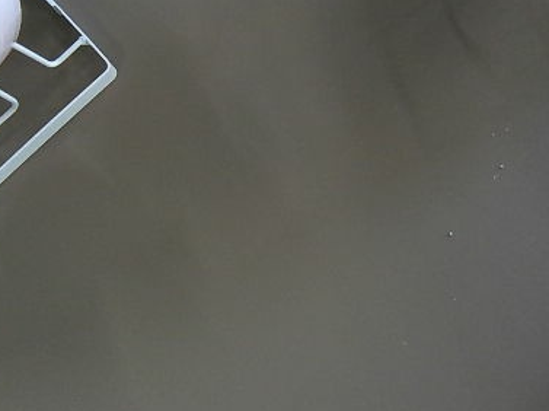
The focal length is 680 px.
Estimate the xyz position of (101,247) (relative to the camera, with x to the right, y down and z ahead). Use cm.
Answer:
(-10.3, 2.5, 40.2)

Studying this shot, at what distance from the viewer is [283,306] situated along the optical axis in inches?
15.42

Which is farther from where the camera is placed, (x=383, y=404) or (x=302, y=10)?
(x=302, y=10)

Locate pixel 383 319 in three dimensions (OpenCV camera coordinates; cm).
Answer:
(6.2, 6.5, 38.7)

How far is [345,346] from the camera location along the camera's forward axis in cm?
38.7

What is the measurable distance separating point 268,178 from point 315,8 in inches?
4.24

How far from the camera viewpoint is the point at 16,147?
16.16 inches

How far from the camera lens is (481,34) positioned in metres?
0.40

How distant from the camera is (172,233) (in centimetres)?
40.0

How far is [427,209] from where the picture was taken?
0.39m

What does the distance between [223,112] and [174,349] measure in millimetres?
142

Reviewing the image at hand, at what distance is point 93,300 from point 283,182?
0.13 m

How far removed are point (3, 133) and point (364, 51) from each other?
22.5 cm

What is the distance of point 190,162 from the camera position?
40.4 centimetres

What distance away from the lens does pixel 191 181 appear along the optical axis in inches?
15.86

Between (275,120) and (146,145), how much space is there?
8.0cm

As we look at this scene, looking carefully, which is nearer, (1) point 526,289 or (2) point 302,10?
(1) point 526,289

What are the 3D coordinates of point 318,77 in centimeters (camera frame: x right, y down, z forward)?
(2.6, -7.6, 40.5)

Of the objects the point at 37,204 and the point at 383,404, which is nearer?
the point at 383,404

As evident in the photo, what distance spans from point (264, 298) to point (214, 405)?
67 millimetres

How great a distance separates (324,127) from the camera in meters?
0.40
